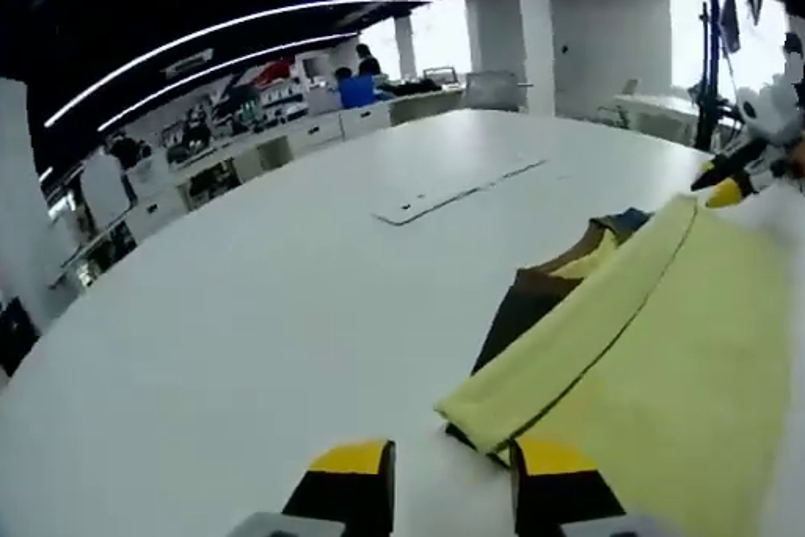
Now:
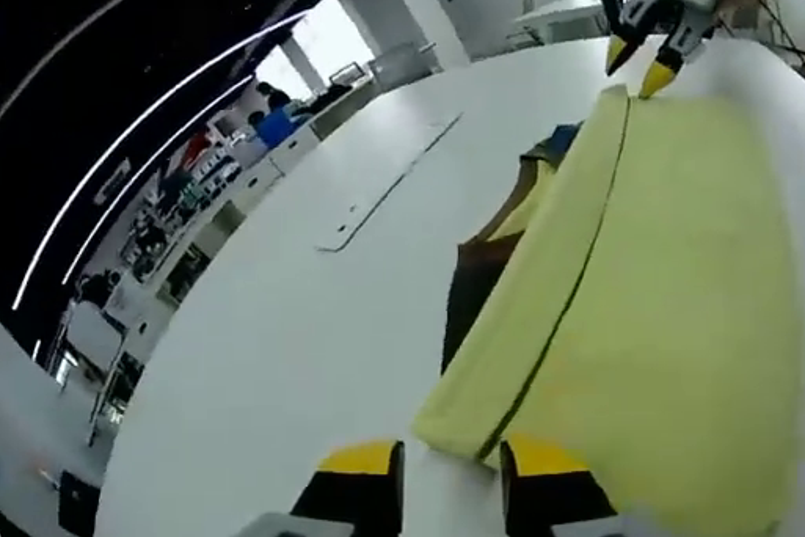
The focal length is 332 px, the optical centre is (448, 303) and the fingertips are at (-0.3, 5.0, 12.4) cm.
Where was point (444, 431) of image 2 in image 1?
[467, 420]
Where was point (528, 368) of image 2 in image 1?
[555, 392]
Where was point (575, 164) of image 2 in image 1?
[638, 244]
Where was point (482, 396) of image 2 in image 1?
[508, 402]
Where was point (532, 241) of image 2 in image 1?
[586, 293]
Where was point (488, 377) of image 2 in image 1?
[520, 388]
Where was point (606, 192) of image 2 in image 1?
[657, 277]
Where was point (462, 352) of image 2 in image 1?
[498, 360]
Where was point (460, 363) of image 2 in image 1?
[494, 369]
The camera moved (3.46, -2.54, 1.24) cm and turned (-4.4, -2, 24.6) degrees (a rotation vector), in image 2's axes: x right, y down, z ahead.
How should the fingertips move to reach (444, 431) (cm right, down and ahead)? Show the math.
Match in image 1: (467, 420)
Lens distortion: small
Without the rotation = (467, 420) rotated by (4.4, 2, -24.6) degrees = (519, 373)
Disparity in x = 519 - 444 = 75 px
Pixels from centre = 519 - 448 = 71 px
Depth = (focal length * move right - pixels from centre * move ahead) / disparity = (332 * 3.46 - 71 * 1.24) / 75 = (1148.72 - 88.04) / 75 = 1060.68 / 75 = 14.1 cm
Right of the camera ≈ -0.2 cm
Down from the camera ≈ 5.7 cm
From the fingertips = (right, down, depth) - fingertips = (-0.2, 5.7, 14.1) - (-0.3, 5.0, 12.4) = (0.1, 0.7, 1.7) cm
Would the fingertips close on that exact spot? no
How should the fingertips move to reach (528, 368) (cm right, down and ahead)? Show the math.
Match in image 1: (555, 392)
Lens distortion: too large to triangulate
Estimated depth ≈ 14.9 cm
Right of the camera = (x - centre x) * depth / focal length = (528 - 448) * 14.9 / 332 = 3.6 cm
Down from the camera = (y - centre y) * depth / focal length = (368 - 303) * 14.9 / 332 = 2.9 cm
From the fingertips = (right, down, depth) - fingertips = (3.6, 2.9, 14.9) - (-0.3, 5.0, 12.4) = (3.9, -2.1, 2.5) cm
Would the fingertips close on that exact spot? no
